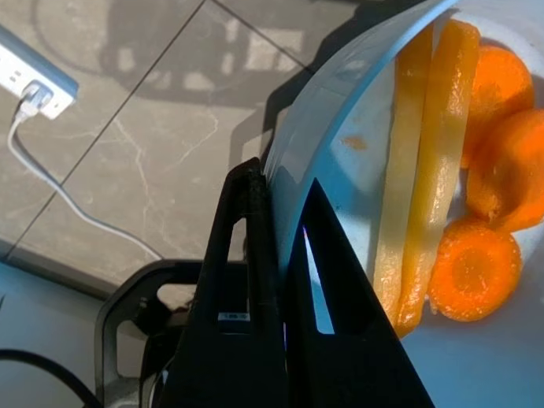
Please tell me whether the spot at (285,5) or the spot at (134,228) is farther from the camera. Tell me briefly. Probably the spot at (134,228).
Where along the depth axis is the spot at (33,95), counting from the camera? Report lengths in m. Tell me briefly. Looks like 0.643 meters.
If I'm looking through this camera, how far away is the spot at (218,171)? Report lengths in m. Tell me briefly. Close to 0.814 meters.
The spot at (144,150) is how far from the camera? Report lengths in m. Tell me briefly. 0.777 meters or so.
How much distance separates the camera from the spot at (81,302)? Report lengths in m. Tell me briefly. Looks like 1.006 meters.
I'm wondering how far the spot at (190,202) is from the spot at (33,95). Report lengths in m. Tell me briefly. It's about 0.316 meters.
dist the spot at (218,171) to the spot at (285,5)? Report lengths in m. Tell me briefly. Best guess: 0.287 meters.
